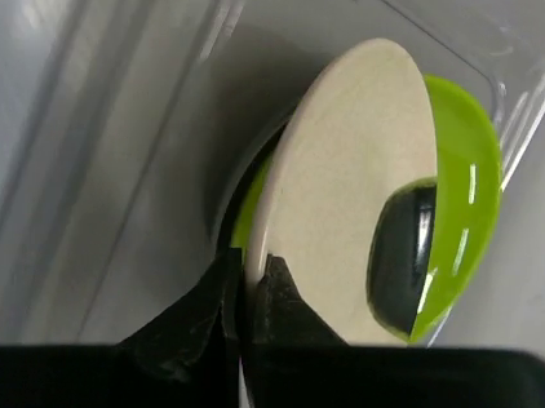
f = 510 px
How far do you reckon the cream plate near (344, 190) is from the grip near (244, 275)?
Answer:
2.9 inches.
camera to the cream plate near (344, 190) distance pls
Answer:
7.3 inches.
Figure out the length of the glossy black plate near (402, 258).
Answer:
2.6 inches.
